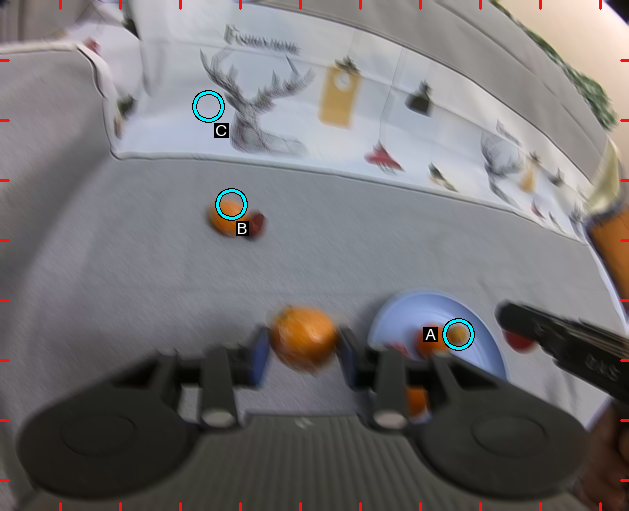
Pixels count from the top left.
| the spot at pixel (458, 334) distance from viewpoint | 0.29 m. |
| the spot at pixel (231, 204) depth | 0.30 m. |
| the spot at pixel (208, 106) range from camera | 0.41 m. |
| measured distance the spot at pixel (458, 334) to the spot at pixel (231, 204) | 0.29 m. |
